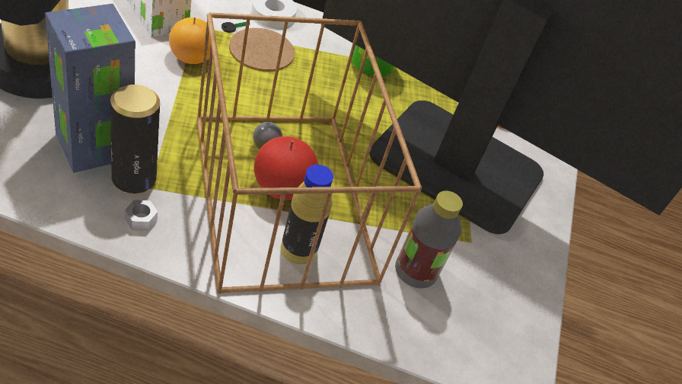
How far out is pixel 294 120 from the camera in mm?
1055

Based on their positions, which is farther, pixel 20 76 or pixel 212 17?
pixel 20 76

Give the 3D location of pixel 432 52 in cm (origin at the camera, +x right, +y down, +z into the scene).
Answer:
(11.9, -18.2, 98.0)

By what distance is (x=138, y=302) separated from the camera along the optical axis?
6.035ft

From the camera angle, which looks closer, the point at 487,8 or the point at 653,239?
the point at 487,8

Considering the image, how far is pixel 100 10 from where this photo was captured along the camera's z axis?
83.8 centimetres

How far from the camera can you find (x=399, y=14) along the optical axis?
0.975 metres

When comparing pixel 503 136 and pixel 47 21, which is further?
pixel 503 136

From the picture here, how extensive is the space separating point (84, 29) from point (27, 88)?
0.203 meters

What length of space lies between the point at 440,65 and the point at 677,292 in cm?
160.4

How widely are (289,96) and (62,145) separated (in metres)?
0.325

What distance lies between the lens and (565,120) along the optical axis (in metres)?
0.932

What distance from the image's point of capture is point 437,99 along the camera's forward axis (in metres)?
1.162

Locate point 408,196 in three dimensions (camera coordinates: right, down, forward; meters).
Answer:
(0.090, 0.006, 1.009)

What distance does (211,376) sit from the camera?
1750 mm

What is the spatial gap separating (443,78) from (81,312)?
46.37 inches

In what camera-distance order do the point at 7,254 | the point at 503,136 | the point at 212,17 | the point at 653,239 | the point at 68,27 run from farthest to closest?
the point at 653,239, the point at 7,254, the point at 503,136, the point at 212,17, the point at 68,27

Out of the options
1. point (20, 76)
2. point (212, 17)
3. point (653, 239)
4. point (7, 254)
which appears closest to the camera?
point (212, 17)

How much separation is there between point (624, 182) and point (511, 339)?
24.4cm

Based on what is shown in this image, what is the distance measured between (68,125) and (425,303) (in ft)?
1.517

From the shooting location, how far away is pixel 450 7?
92.9 cm

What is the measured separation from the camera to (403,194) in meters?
1.009

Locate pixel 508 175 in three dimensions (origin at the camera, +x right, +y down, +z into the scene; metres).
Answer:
(0.237, -0.023, 1.064)
